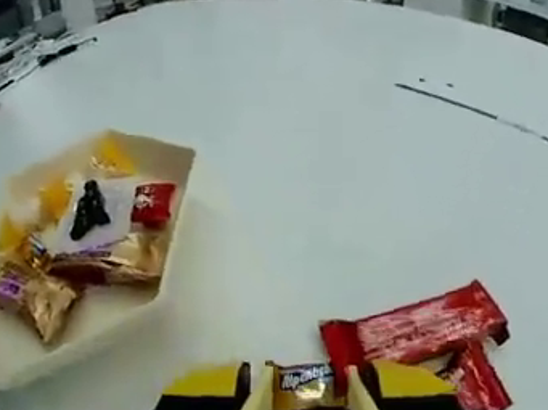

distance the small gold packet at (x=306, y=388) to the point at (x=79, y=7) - 673.6cm
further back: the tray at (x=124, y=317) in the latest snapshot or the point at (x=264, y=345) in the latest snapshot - the point at (x=264, y=345) in the latest snapshot
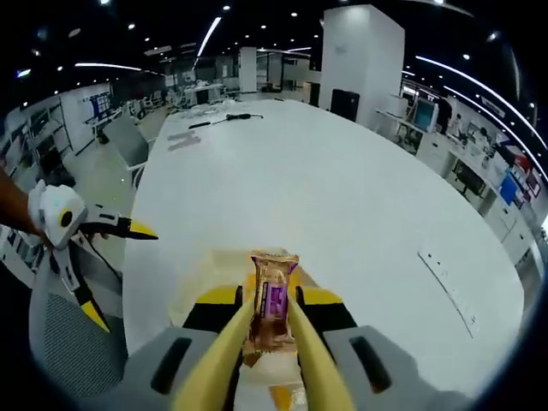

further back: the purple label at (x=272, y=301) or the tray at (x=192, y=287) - the tray
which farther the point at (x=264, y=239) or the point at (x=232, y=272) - the point at (x=264, y=239)
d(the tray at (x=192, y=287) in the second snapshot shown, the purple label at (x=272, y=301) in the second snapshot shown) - 20.7cm
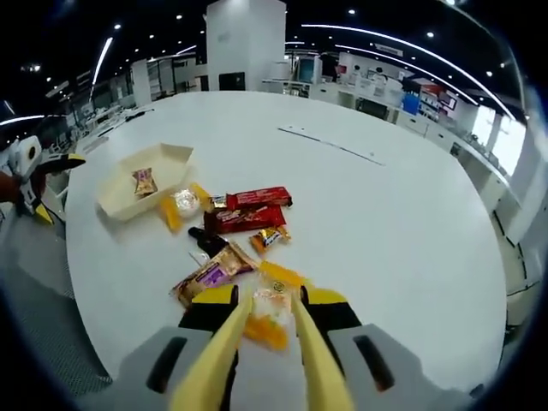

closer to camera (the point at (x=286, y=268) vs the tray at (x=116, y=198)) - the point at (x=286, y=268)
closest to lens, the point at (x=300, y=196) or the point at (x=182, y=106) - the point at (x=300, y=196)
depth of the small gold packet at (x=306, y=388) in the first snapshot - 11.8cm
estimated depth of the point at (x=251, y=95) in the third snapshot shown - 93.1cm
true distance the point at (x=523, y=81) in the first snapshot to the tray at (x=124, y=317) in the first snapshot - 54.2cm
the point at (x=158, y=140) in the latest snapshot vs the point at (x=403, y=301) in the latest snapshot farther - the point at (x=158, y=140) in the latest snapshot
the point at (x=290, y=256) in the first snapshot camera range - 18.9cm
